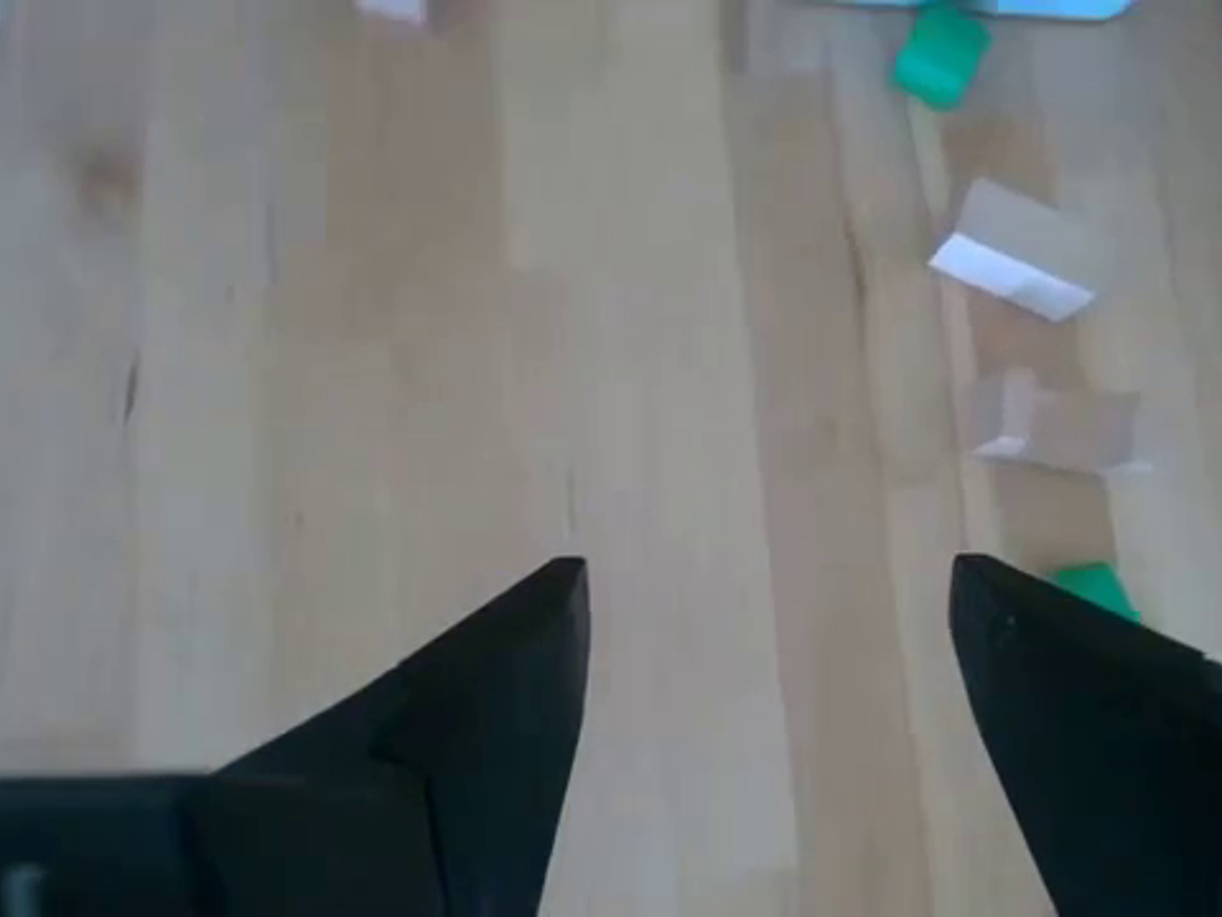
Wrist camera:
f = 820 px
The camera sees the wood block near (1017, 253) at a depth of 12.6 in.
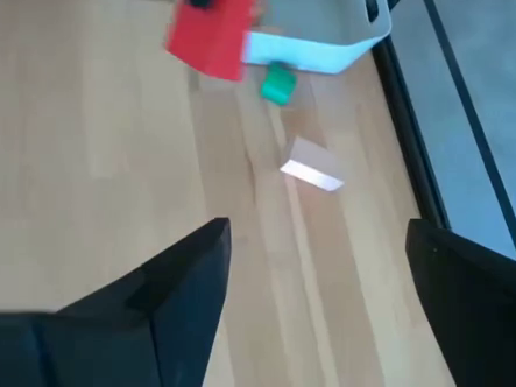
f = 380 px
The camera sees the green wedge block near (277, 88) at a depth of 15.8 in.
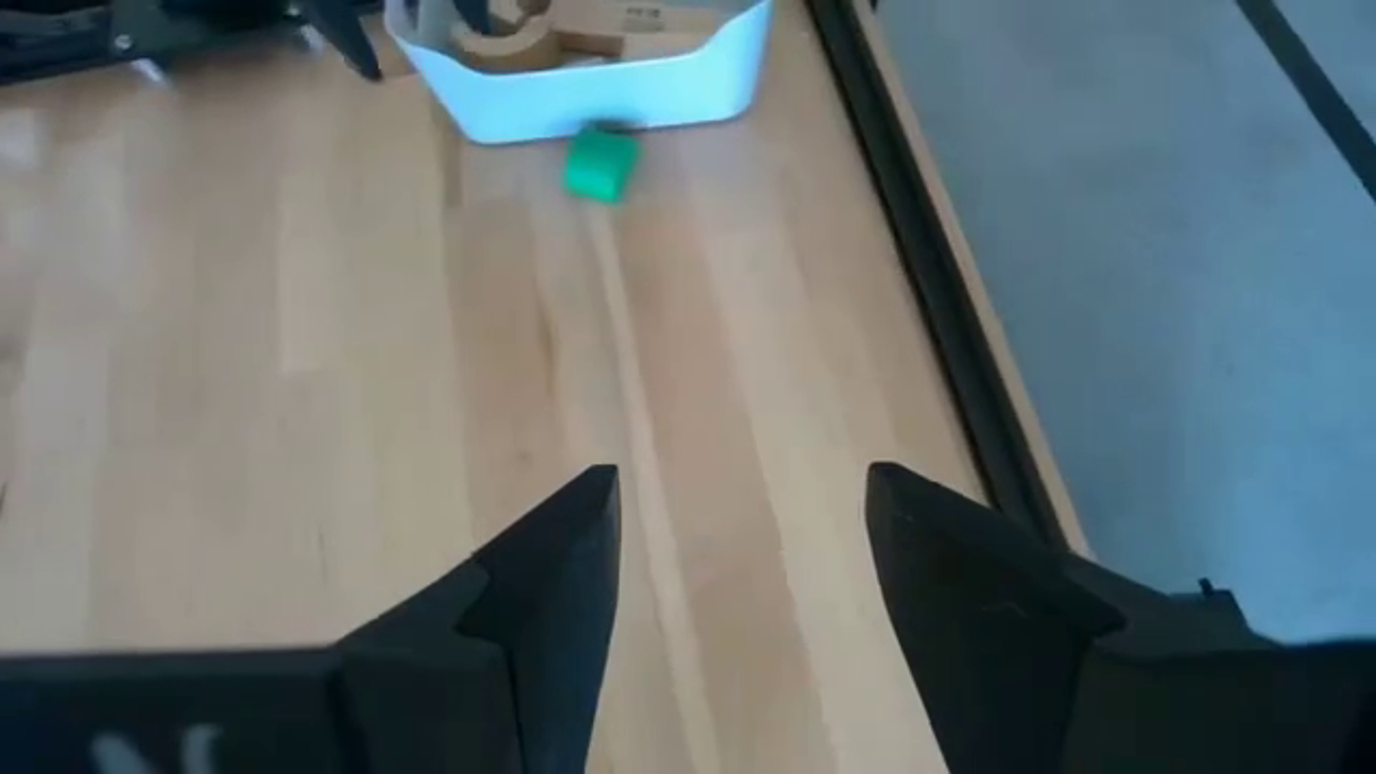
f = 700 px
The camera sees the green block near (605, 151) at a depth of 15.3 in.
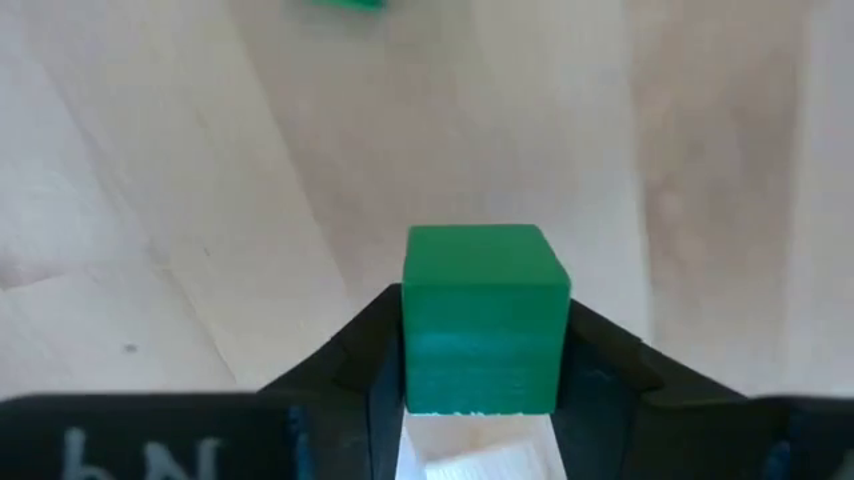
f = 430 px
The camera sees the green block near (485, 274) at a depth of 3.1 in.
